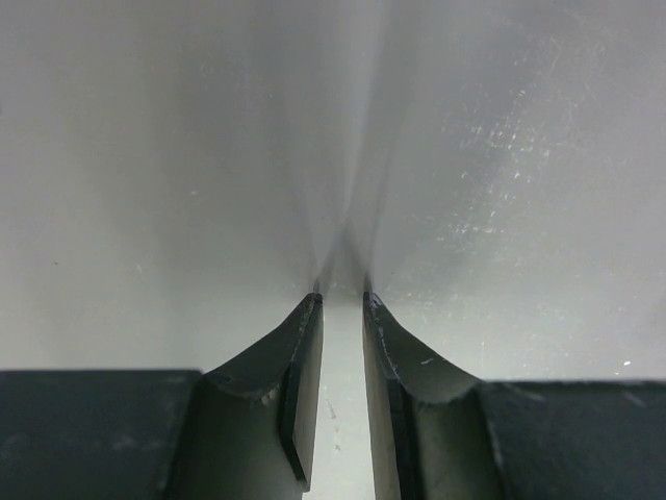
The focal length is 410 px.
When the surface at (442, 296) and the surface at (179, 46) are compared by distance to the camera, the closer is the surface at (179, 46).
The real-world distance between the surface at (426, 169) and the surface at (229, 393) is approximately 97 mm.
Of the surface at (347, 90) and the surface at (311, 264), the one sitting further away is the surface at (311, 264).
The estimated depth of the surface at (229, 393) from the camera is 42 mm.
